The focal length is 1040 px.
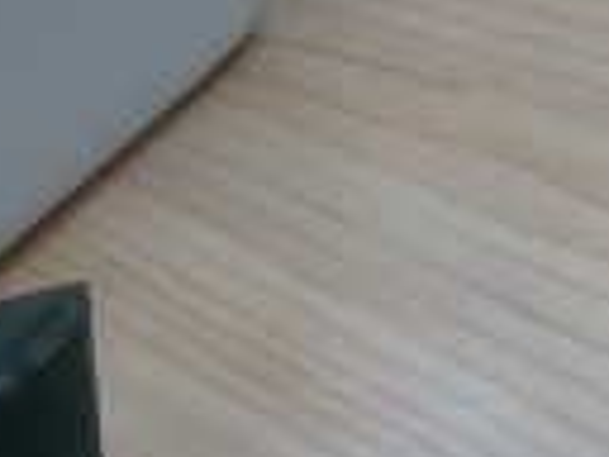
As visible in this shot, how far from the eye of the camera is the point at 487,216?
183 millimetres

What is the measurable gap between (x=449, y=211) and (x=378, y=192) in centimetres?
1.5

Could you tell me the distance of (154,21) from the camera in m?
0.20

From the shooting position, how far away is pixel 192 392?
16.7 cm

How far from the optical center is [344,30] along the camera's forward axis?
0.764 ft

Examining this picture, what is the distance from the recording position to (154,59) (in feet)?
0.67

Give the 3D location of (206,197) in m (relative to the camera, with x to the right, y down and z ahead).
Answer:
(-0.018, -0.006, 0.200)

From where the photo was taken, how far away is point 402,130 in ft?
0.67

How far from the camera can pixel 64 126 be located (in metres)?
0.19

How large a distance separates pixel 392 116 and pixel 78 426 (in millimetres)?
130

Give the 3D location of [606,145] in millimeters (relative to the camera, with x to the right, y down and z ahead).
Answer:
(57, -16, 192)

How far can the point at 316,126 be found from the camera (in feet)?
0.69

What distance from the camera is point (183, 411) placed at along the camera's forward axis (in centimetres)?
16.4

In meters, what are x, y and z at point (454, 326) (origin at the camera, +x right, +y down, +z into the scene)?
(0.025, 0.016, 0.167)
